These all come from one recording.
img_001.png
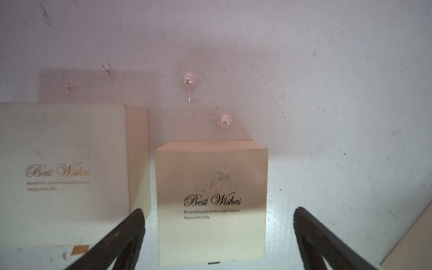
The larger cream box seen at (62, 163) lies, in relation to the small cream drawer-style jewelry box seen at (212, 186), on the left side of it in the image.
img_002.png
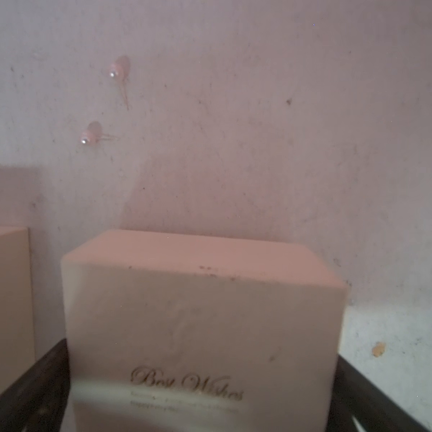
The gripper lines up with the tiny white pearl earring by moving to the left.
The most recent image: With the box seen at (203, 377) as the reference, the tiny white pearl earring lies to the left in the picture.
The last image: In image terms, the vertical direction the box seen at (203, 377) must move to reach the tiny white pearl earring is up.
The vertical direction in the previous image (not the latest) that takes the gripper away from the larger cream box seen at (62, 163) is down.
